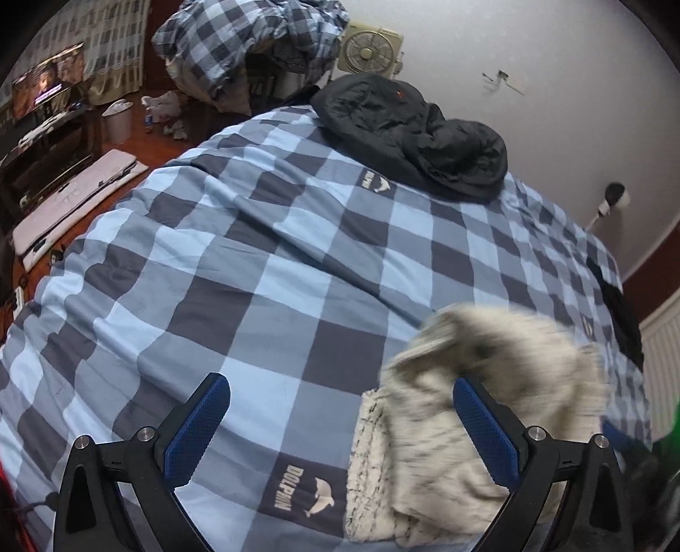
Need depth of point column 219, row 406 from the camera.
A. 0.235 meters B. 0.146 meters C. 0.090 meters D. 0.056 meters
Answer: C. 0.090 meters
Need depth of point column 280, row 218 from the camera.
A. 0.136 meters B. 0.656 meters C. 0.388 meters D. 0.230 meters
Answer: C. 0.388 meters
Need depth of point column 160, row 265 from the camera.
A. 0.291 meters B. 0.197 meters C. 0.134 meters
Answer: A. 0.291 meters
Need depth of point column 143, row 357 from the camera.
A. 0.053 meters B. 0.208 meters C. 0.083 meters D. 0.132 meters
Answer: B. 0.208 meters
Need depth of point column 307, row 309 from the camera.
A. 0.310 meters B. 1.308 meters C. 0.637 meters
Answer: A. 0.310 meters
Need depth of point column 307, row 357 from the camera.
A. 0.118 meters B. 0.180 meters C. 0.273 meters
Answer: C. 0.273 meters
